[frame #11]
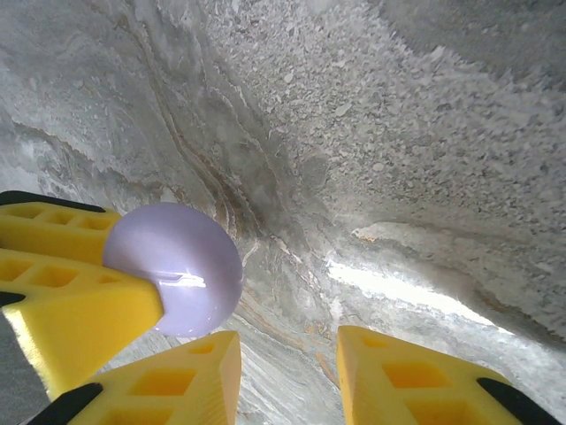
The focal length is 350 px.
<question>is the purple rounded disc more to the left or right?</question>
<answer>Left</answer>
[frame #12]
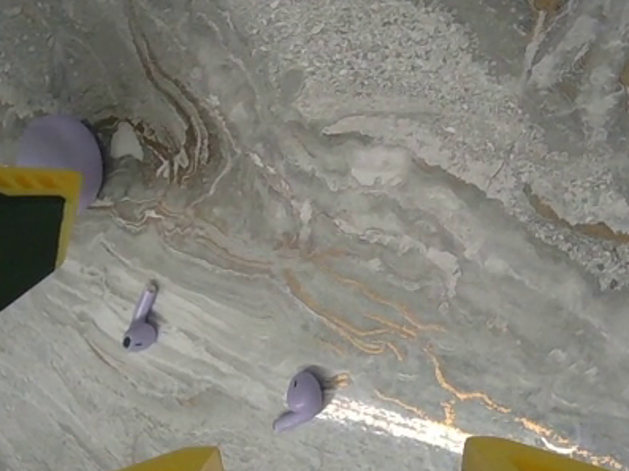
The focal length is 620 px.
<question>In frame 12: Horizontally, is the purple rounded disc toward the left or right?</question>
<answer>Left</answer>
